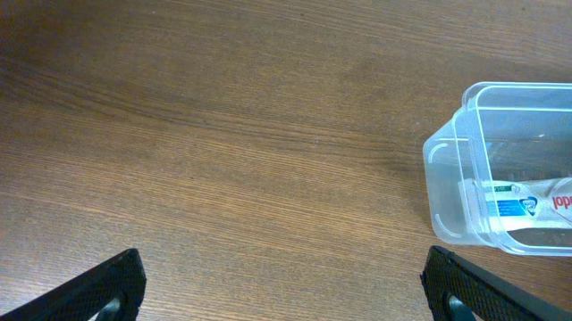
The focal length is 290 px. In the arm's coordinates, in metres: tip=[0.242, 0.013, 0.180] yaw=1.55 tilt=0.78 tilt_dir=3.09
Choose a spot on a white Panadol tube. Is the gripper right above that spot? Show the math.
White Panadol tube: pixel (533, 203)
Going straight down, the gripper lands at: (278, 260)
Error right in the picture ≈ 0.234 m
Error up in the picture ≈ 0.053 m
Picture right, in the arm's axes = (cos(yaw), sin(yaw)) = (cos(1.55), sin(1.55)) = (0.021, 1.000)
Picture up, in the arm's axes = (-sin(yaw), cos(yaw)) = (-1.000, 0.021)
Move = error right · picture right + error up · picture up = 0.234 · (0.021, 1.000) + 0.053 · (-1.000, 0.021) = (-0.048, 0.235) m
Goal = tip + move = (0.242, 0.013) + (-0.048, 0.235) = (0.194, 0.248) m
Length of the move = √((-0.048)² + 0.235²) = 0.240 m
Lined up (within 0.02 m)? 0.240 ≥ 0.02, so no
